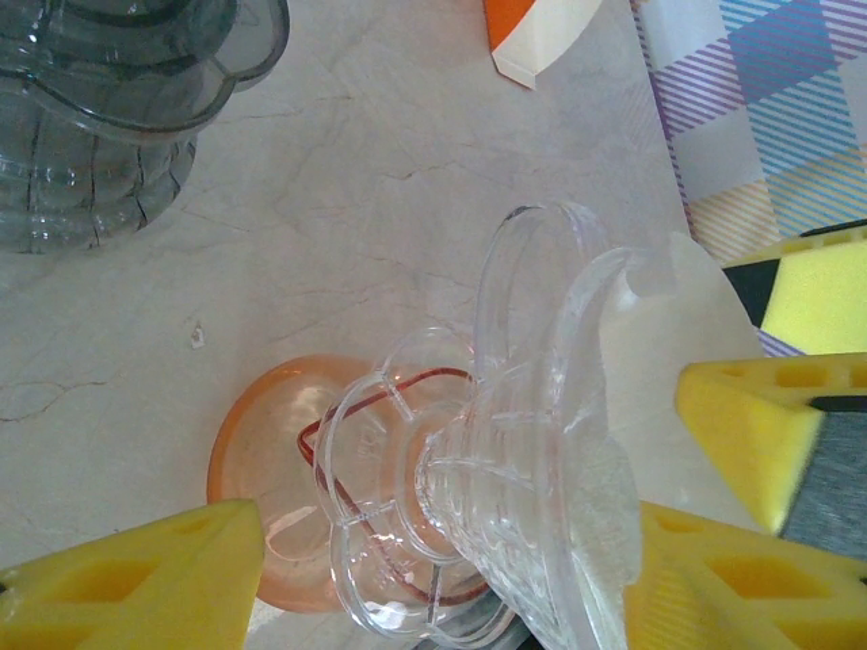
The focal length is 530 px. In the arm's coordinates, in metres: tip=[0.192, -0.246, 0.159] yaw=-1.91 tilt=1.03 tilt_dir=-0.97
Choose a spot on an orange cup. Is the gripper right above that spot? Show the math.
Orange cup: pixel (264, 461)
Where the gripper would land: (151, 511)
Error right in the image ≈ 0.040 m
Error up in the image ≈ 0.019 m
Image right, in the arm's axes = (cos(yaw), sin(yaw)) = (cos(-1.91), sin(-1.91)) = (-0.333, -0.943)
Image up, in the arm's axes = (-sin(yaw), cos(yaw)) = (0.943, -0.333)
Move = error right * image right + error up * image up = 0.040 * (-0.333, -0.943) + 0.019 * (0.943, -0.333) = (0.005, -0.044) m
New position = tip + move = (0.192, -0.246) + (0.005, -0.044) = (0.197, -0.290) m
Distance to move = sqrt(0.005^2 + (-0.044)^2) = 0.044 m
Lined up (within 0.02 m)? 0.044 >= 0.02, so no
